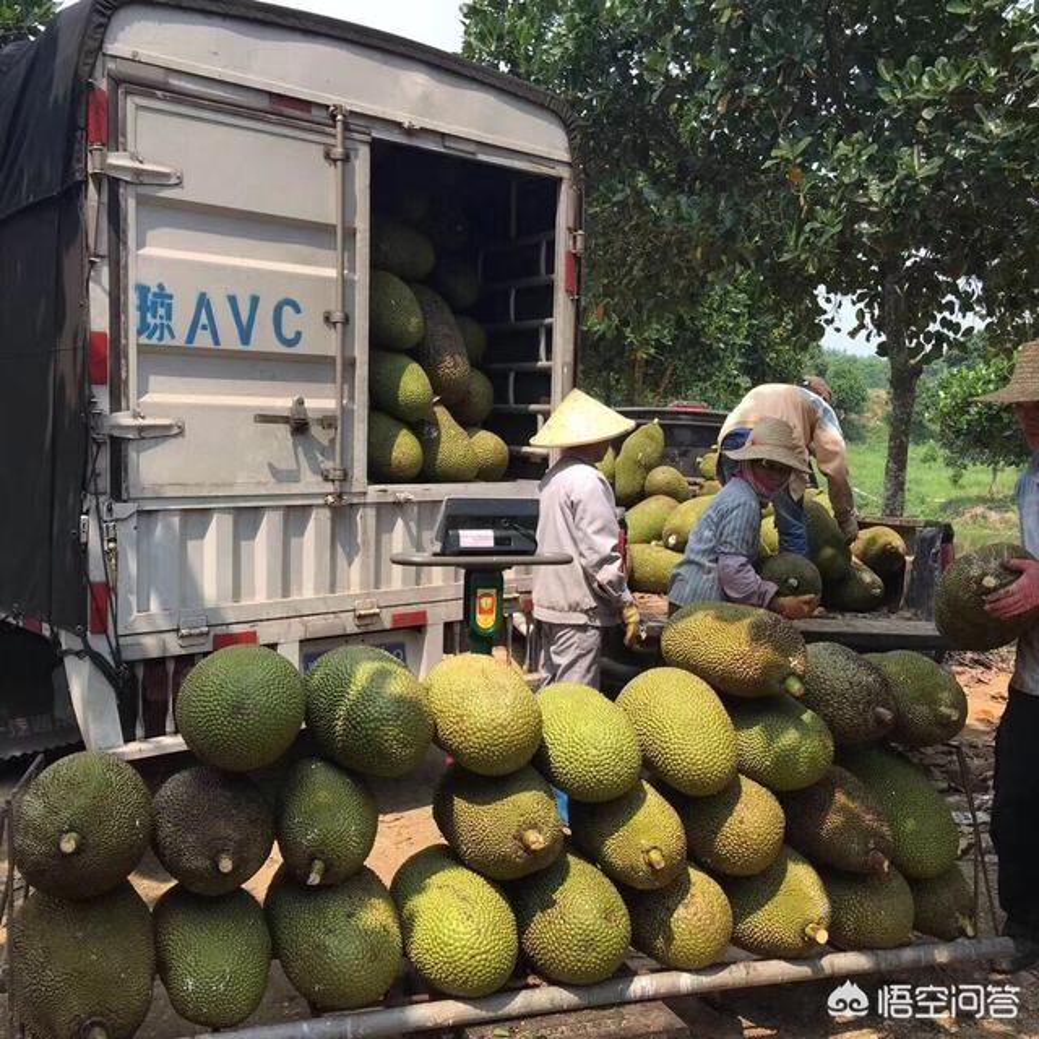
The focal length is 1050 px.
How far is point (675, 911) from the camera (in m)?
2.96
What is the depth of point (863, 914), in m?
3.18
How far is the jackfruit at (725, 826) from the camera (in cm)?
304.9
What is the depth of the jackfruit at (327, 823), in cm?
271.9
